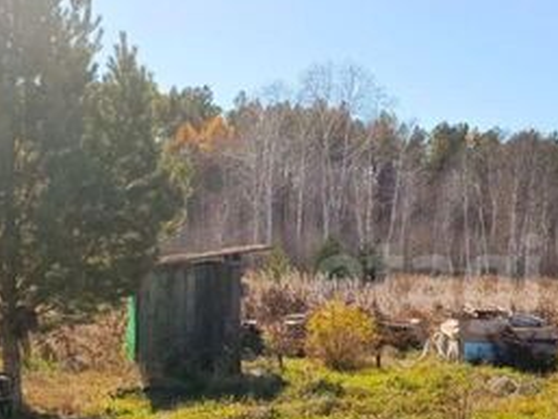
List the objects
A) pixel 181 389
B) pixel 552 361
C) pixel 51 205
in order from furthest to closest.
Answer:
pixel 552 361 > pixel 181 389 > pixel 51 205

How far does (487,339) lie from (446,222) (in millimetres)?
30728

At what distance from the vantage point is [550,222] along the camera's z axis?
159 feet

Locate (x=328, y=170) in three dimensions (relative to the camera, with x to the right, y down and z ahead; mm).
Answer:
(2012, -1570, 43635)

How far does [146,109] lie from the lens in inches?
465

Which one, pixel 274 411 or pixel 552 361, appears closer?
pixel 274 411

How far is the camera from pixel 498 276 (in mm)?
38202

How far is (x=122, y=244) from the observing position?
11.4 m

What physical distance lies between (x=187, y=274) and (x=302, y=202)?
30.0 meters

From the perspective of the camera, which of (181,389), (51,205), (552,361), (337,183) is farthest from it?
(337,183)

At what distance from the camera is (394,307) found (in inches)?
825

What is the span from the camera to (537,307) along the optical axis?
22.0m

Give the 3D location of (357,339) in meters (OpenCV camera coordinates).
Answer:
(1.08, 1.80, 14.91)

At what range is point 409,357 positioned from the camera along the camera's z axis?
17.2 m

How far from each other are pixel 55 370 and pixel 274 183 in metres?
29.0

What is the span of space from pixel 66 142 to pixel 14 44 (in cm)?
108

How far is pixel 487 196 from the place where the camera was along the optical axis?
4896cm

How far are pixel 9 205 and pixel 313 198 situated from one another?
3479cm

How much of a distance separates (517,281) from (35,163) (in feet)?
89.3

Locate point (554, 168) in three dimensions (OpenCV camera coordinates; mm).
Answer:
(12843, -1931, 49469)

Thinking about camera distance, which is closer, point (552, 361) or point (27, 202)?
point (27, 202)

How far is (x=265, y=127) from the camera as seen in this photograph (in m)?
41.1

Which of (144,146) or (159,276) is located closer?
(144,146)
